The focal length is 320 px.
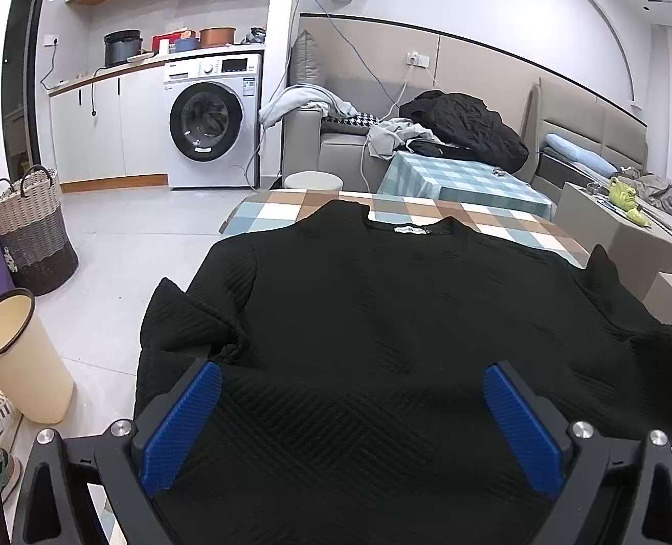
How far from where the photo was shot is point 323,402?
0.26 metres

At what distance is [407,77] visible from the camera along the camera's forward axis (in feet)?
7.27

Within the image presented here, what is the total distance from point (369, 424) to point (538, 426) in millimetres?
196

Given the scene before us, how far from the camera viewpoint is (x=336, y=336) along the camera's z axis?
0.34 metres

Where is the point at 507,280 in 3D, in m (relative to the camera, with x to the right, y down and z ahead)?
(0.291, 0.014, 0.480)

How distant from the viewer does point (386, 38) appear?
6.713ft

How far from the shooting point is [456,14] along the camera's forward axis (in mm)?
1910

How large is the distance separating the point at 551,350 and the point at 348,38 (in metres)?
2.66

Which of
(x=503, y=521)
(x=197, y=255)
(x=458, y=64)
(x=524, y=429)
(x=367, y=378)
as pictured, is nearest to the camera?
(x=524, y=429)

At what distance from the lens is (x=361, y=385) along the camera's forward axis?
276 millimetres

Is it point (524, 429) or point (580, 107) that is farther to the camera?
point (580, 107)

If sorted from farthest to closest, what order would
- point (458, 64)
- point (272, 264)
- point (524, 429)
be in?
point (458, 64) → point (272, 264) → point (524, 429)

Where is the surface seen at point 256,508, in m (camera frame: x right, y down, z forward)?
(-0.061, 0.174, 0.179)

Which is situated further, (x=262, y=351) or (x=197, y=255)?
(x=197, y=255)

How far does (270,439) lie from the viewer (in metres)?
0.23

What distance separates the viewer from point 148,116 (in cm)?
191.8

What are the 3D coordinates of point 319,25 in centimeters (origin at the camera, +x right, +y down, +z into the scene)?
(-16.1, -201.9, 199.8)

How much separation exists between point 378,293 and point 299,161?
5.114 ft

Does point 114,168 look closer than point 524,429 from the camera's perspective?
No

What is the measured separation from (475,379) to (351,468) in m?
0.16

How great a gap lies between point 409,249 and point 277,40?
2034 mm

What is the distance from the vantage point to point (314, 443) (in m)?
0.23

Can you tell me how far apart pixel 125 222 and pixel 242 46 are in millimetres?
1466
